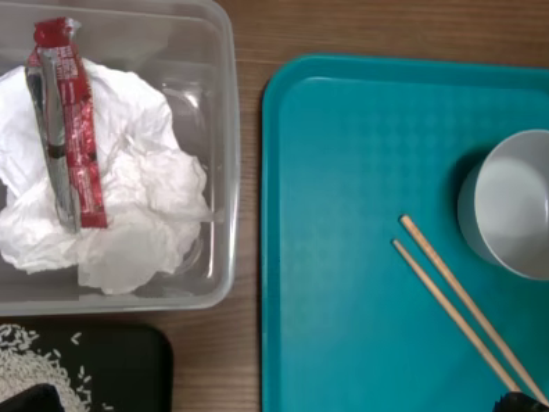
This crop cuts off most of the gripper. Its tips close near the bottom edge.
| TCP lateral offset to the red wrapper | 125 mm left |
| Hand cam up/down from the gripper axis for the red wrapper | up |
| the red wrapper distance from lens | 248 mm |
